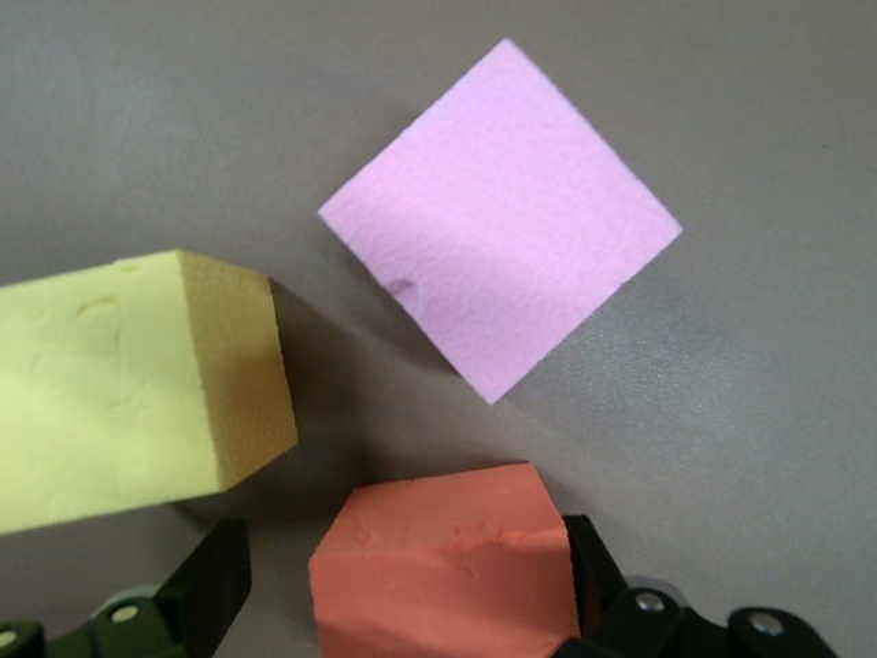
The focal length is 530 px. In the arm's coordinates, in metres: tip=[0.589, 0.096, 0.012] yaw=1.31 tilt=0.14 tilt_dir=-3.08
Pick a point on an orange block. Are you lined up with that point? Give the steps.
Orange block: at (447, 568)
Going straight down, the gripper lands at: (406, 524)
Gap right in the image ≈ 0.014 m
Gap up in the image ≈ 0.004 m
Image right, in the arm's axes = (cos(yaw), sin(yaw)) = (cos(1.31), sin(1.31)) = (0.258, 0.966)
Image up, in the arm's axes = (-sin(yaw), cos(yaw)) = (-0.966, 0.258)
Move = gap right × image right + gap up × image up = 0.014 × (0.258, 0.966) + 0.004 × (-0.966, 0.258) = (0.000, 0.015) m
Goal = tip + move = (0.589, 0.096) + (0.000, 0.015) = (0.589, 0.111) m
Length of the move = √(0.000² + 0.015²) = 0.015 m
Lined up (within 0.02 m)? 0.015 < 0.02, so yes
